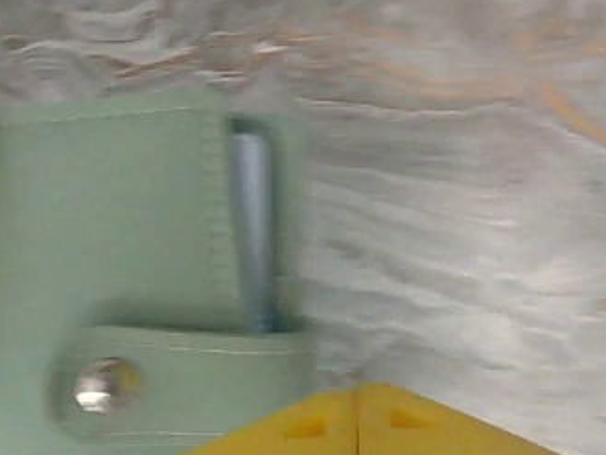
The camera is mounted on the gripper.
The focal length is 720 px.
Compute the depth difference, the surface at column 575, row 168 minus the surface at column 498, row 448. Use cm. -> About 7.9 centimeters further away.
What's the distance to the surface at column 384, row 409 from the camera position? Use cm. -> About 8.5 centimeters.
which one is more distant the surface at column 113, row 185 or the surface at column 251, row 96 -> Looks like the surface at column 251, row 96.
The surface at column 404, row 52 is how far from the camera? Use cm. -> Approximately 17.4 centimeters.
